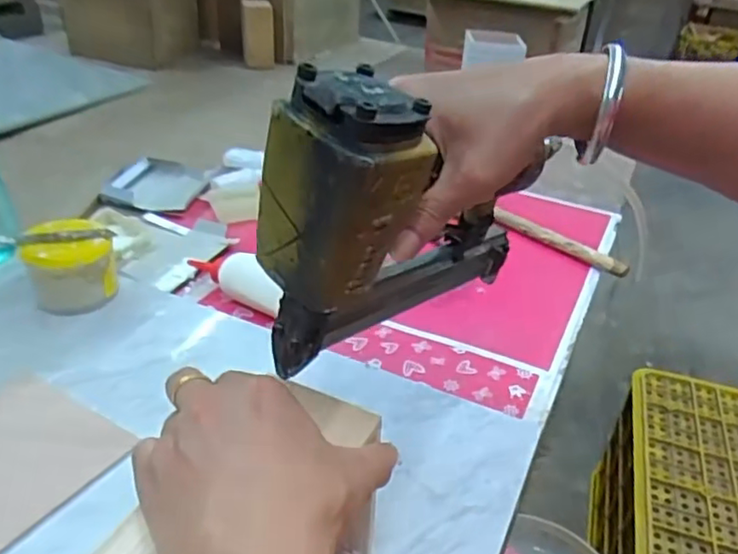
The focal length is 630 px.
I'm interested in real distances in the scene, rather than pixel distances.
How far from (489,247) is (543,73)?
158 mm

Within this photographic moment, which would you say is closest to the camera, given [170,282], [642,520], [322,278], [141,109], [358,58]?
[322,278]

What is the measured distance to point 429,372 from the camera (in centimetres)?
61.0

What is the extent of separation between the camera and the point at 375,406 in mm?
555

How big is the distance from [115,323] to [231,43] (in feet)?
3.671

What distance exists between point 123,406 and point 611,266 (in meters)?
0.568

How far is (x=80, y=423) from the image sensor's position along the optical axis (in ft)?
1.709

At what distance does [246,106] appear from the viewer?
1.347 metres

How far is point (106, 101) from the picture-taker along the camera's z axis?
1.198m

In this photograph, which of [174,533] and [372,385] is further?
[372,385]

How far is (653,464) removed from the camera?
3.315ft

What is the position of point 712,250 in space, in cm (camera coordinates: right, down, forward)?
(105.2, -8.2, 186.2)

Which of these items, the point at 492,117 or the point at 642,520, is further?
the point at 642,520

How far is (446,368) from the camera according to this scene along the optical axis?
615 mm

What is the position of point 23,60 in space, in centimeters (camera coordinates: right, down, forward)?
(-66.7, -41.9, 128.5)

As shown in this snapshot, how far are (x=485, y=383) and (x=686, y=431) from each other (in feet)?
2.246

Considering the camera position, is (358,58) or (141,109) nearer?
(141,109)

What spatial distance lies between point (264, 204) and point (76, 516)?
0.949 ft

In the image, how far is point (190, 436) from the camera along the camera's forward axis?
11.00 inches

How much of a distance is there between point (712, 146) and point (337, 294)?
0.731ft

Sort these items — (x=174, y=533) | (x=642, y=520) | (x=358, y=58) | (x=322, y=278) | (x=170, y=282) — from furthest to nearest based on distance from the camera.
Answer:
(x=358, y=58) → (x=642, y=520) → (x=170, y=282) → (x=322, y=278) → (x=174, y=533)

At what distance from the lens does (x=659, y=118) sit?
33.0 centimetres

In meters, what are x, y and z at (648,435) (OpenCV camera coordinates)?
(0.490, 0.278, 1.068)
